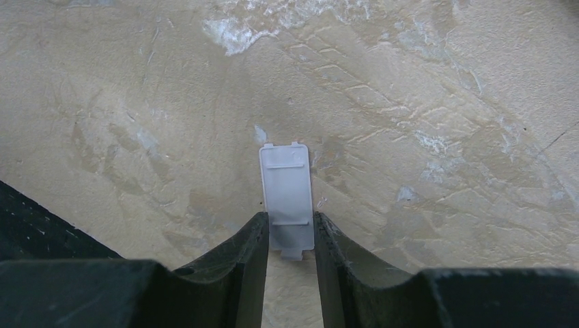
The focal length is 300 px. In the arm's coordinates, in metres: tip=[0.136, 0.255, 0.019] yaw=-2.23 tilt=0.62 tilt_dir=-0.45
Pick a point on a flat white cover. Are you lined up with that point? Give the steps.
Flat white cover: pixel (287, 181)
Where the gripper would land if lowered straight down: (292, 217)
Gap right in the image ≈ -0.003 m
Gap up in the image ≈ 0.020 m
Image right, in the arm's axes = (cos(yaw), sin(yaw)) = (cos(-2.23), sin(-2.23)) = (-0.612, -0.790)
Image up, in the arm's axes = (-sin(yaw), cos(yaw)) = (0.790, -0.612)
Move = gap right × image right + gap up × image up = -0.003 × (-0.612, -0.790) + 0.020 × (0.790, -0.612) = (0.018, -0.010) m
New position = tip + move = (0.136, 0.255) + (0.018, -0.010) = (0.154, 0.245) m
Length of the move = √(0.018² + (-0.010)²) = 0.021 m
Lined up (within 0.02 m)? 0.021 ≥ 0.02, so no
